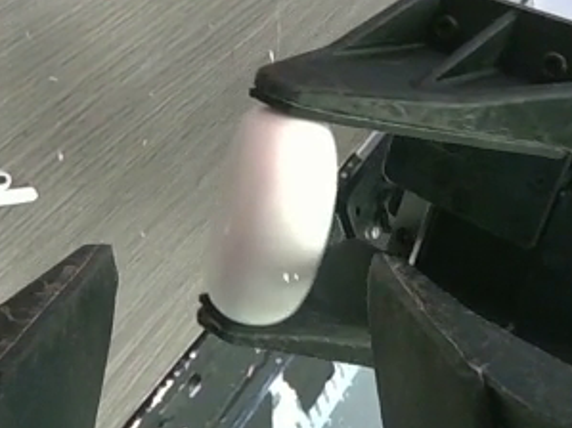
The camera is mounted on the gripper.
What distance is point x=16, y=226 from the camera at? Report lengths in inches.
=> 11.9 inches
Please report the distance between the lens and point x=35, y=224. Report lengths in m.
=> 0.310 metres
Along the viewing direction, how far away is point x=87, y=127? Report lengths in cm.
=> 32.8 centimetres
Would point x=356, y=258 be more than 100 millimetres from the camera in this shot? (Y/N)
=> Y
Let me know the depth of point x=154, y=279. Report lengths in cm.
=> 36.9 centimetres
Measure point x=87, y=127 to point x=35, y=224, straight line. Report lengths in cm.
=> 4.9 centimetres
